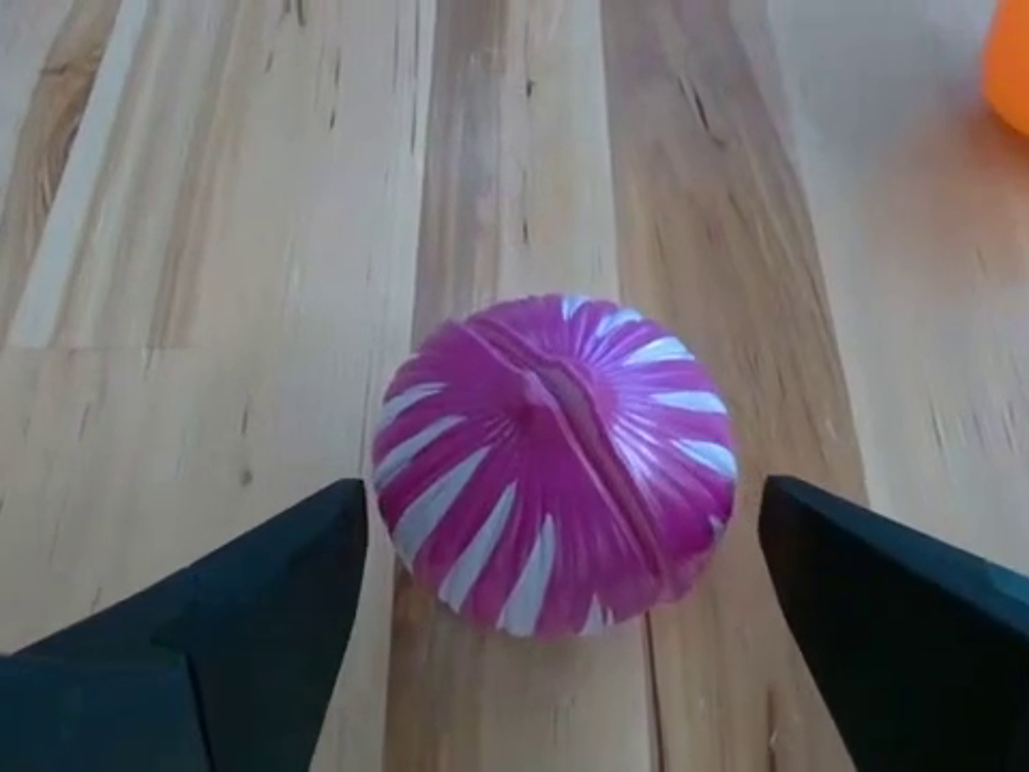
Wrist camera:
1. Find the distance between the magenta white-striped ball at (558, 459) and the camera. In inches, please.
Roughly 3.7in.
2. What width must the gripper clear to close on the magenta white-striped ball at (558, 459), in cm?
Best guess: 5.2cm.
